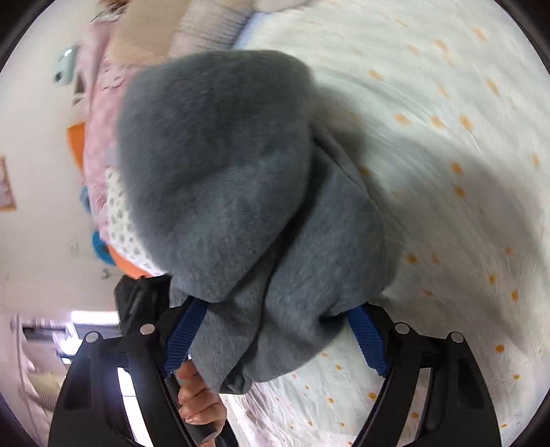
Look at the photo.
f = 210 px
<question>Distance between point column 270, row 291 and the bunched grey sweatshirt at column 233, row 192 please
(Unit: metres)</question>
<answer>about 0.051 metres</answer>
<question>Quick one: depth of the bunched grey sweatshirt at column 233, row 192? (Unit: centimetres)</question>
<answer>about 8.6 centimetres</answer>
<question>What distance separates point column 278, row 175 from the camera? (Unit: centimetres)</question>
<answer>about 8.6 centimetres</answer>
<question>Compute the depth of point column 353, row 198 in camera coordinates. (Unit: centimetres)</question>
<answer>about 8.7 centimetres</answer>
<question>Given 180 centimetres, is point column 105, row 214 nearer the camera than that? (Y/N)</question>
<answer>Y</answer>
